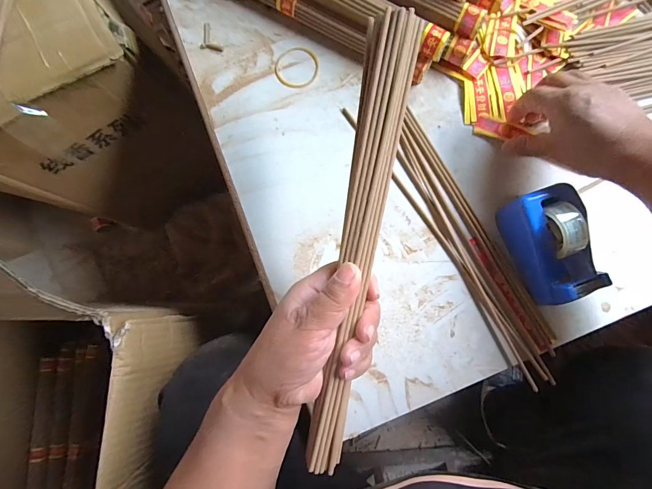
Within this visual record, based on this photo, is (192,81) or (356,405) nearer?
(356,405)

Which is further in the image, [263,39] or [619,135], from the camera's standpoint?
[263,39]

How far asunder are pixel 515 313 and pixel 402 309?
10.6cm

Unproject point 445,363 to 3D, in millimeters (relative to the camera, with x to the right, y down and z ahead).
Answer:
(112, 109, 314)

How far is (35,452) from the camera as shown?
0.64 metres

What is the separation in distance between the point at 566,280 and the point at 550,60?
235 mm

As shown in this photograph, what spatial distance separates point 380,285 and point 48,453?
0.67 m

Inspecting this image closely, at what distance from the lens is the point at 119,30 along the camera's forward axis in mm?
430

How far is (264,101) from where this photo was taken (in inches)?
14.26

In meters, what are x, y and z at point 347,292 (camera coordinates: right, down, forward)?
(0.015, 0.031, 0.227)

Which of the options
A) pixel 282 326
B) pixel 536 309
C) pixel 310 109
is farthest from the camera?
pixel 310 109

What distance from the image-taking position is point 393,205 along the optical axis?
33.6 centimetres

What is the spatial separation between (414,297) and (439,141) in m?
0.16

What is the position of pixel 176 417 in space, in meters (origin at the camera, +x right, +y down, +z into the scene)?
(-0.138, 0.163, 0.349)

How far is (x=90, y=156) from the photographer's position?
0.55 meters

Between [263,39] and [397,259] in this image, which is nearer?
[397,259]

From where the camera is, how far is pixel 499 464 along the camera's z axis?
644 millimetres

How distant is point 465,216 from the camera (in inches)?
12.93

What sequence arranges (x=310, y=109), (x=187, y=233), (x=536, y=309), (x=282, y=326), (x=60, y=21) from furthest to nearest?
(x=187, y=233), (x=60, y=21), (x=310, y=109), (x=536, y=309), (x=282, y=326)

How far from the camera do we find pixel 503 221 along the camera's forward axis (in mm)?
318

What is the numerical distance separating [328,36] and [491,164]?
0.21m

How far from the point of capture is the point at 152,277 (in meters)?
0.80

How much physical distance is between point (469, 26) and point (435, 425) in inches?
28.00
